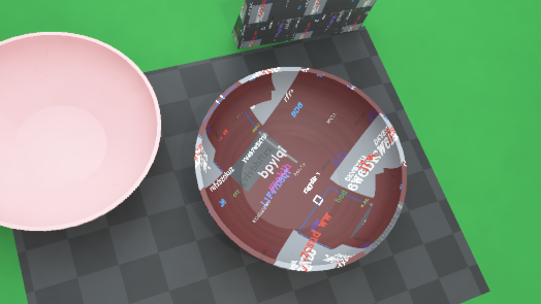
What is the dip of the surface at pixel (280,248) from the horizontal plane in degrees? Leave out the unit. 43
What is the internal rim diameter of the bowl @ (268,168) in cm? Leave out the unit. 16
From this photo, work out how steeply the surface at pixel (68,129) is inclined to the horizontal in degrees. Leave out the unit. 0
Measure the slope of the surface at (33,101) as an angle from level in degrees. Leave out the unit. 29
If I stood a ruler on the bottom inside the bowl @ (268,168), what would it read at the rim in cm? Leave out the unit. 4
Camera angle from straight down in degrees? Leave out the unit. 25
